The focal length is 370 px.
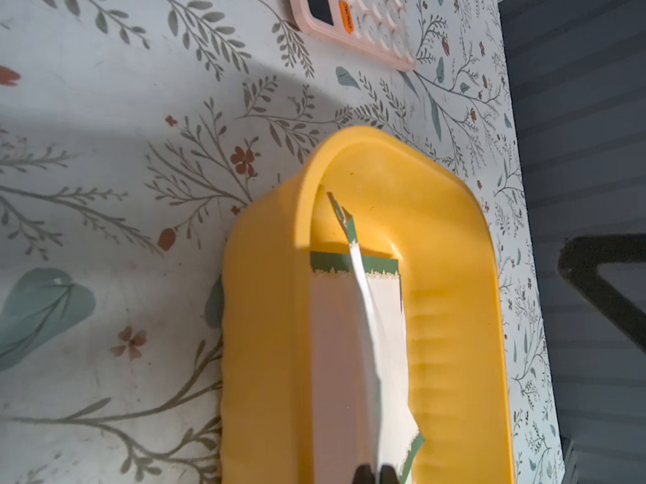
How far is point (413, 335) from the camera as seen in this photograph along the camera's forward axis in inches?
9.61

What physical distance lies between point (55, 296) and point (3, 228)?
0.86 inches

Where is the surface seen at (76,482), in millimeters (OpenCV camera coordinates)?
(-74, 69, 119)

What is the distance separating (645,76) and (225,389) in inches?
25.46

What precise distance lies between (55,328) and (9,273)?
0.061 ft

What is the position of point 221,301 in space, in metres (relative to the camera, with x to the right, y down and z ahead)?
(-0.041, 0.024, 0.161)

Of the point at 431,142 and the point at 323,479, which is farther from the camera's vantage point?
the point at 431,142

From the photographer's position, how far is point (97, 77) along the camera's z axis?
5.66 inches

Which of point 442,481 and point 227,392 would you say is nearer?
point 227,392

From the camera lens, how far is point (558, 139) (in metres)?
0.553

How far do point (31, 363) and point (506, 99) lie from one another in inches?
22.10

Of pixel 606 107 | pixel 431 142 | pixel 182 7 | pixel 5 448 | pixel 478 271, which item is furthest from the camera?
pixel 606 107

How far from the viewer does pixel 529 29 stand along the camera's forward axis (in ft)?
1.897

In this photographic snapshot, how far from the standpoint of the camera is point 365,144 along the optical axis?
0.140 m

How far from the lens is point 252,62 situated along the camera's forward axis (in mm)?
193

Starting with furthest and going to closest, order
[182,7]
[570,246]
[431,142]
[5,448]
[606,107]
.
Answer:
[606,107], [431,142], [182,7], [570,246], [5,448]

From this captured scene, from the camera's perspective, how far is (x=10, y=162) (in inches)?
4.86

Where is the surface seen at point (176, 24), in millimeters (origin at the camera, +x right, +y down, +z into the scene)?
(-58, -82, 168)

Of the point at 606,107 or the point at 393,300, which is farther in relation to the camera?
the point at 606,107

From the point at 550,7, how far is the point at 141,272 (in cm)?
68.4

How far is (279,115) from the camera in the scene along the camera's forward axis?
20.0cm

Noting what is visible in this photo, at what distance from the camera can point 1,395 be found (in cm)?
11.2
